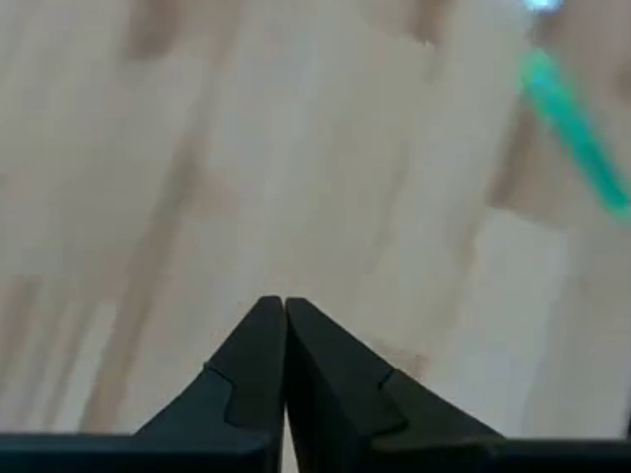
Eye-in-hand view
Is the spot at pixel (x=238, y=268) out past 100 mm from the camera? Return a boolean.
True
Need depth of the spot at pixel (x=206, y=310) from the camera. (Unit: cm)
I'd estimate 20.7 cm.
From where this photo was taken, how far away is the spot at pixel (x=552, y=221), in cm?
The camera is 25.6 cm from the spot at pixel (x=552, y=221).
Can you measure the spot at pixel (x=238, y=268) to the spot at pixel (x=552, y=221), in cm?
Approximately 14.2 cm.
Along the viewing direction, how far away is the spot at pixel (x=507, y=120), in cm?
25.1 cm from the camera.
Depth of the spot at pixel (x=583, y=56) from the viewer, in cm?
It's 26.5 cm away.
